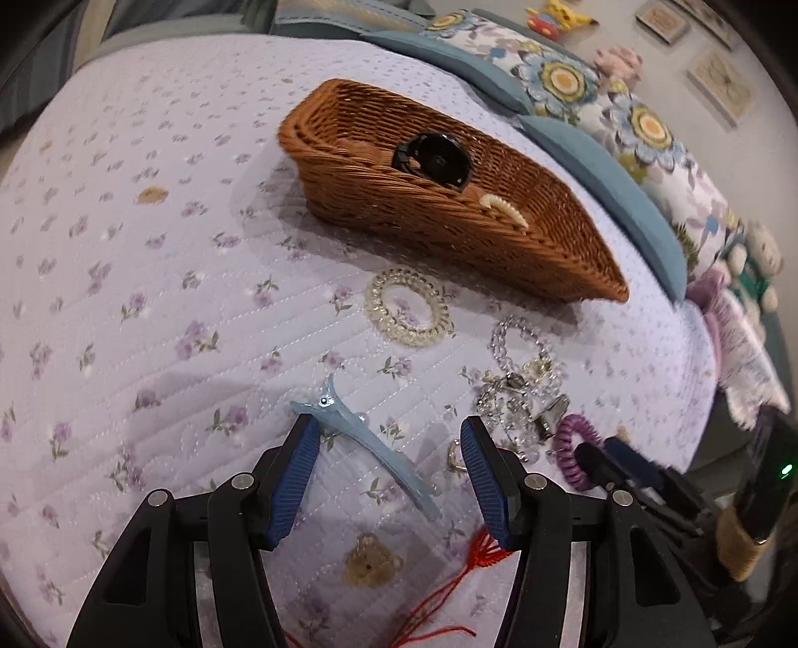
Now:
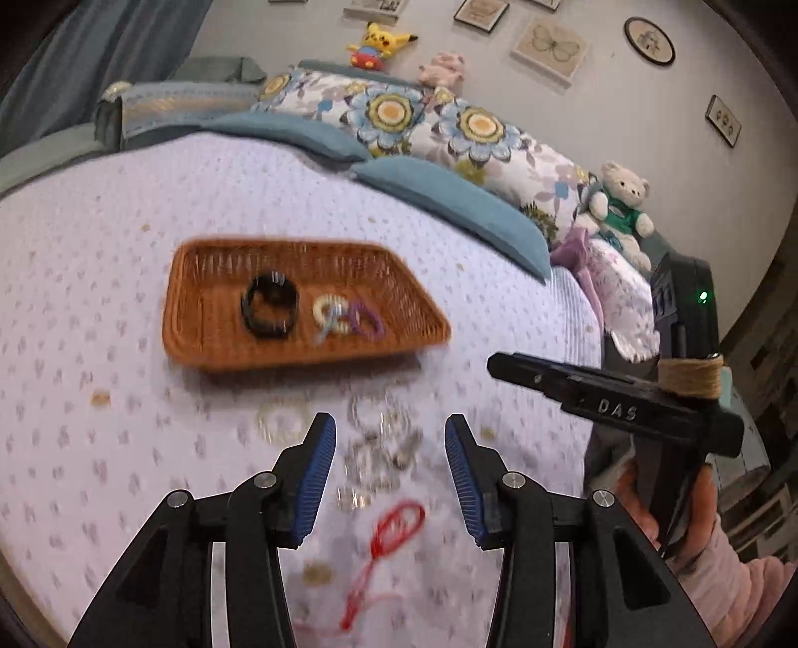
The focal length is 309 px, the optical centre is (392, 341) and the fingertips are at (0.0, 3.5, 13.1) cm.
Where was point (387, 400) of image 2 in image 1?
[539, 341]
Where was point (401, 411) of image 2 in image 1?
[553, 363]
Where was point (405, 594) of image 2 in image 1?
[482, 628]
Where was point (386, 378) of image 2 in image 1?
[541, 317]
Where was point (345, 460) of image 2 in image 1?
[478, 396]
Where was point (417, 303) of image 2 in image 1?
[592, 245]
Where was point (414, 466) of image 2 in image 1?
[554, 440]
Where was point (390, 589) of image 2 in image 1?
[467, 615]
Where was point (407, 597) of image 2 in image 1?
[482, 632]
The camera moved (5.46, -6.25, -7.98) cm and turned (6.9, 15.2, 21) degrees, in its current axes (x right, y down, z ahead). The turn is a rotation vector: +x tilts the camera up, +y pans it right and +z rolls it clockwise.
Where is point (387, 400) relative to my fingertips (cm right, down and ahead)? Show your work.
Same point in image 1: (539, 341)
Lens distortion: too large to triangulate
Depth by eye: about 31.3 cm
Right of the camera: about -0.6 cm
Down from the camera: about 6.1 cm
Offset = (right, down, depth) - fingertips = (-0.6, 6.1, 31.3) - (0.0, 3.5, 13.1) = (-0.6, 2.6, 18.2) cm
Between the fingers? no
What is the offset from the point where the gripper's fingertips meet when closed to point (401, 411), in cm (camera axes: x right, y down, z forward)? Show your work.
Same point in image 1: (553, 363)
Lens distortion: too large to triangulate
Depth by eye: about 30.8 cm
Right of the camera: about 0.9 cm
Down from the camera: about 7.2 cm
Offset = (right, down, depth) - fingertips = (0.9, 7.2, 30.8) - (0.0, 3.5, 13.1) = (0.9, 3.7, 17.7) cm
Between the fingers? no
